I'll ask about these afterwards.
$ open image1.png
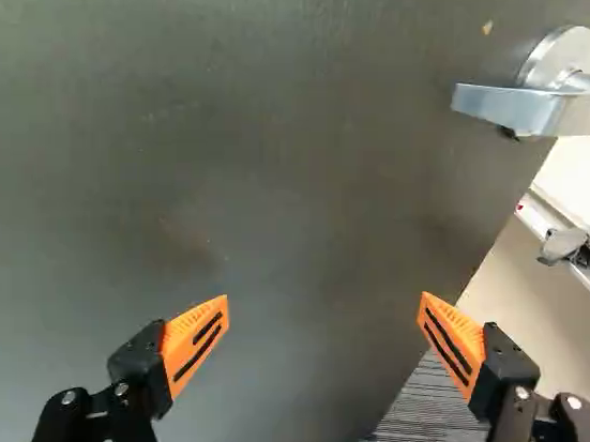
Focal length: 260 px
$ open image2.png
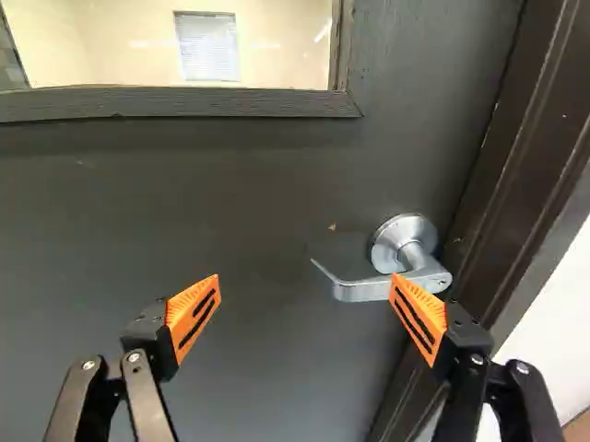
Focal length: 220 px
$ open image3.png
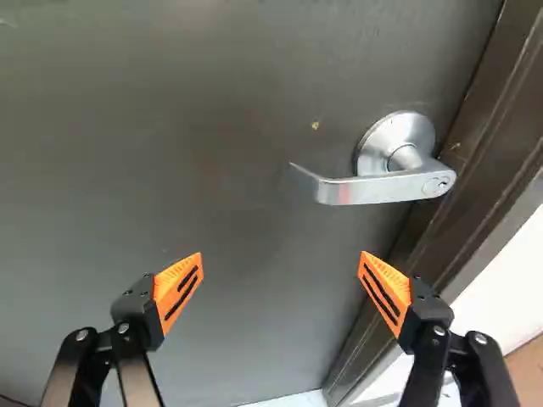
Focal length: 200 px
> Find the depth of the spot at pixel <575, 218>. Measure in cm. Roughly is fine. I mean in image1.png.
56
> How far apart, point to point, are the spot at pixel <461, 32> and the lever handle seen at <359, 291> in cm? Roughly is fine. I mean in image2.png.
24
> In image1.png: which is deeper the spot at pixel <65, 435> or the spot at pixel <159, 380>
spot at pixel <159, 380>
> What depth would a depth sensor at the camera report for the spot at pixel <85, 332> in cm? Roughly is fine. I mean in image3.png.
10
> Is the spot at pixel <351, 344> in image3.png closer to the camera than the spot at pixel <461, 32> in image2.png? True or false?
false
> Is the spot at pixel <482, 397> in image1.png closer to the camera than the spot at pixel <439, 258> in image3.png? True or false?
true
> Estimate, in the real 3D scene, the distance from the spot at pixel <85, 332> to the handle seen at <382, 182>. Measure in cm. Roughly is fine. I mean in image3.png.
21
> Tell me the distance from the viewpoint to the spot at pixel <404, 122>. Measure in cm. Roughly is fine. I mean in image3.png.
19
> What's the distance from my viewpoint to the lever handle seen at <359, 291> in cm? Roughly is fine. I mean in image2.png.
21
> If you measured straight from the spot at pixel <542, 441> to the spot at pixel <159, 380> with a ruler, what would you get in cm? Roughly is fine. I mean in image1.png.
17
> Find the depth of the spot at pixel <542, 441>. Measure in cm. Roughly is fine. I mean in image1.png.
9
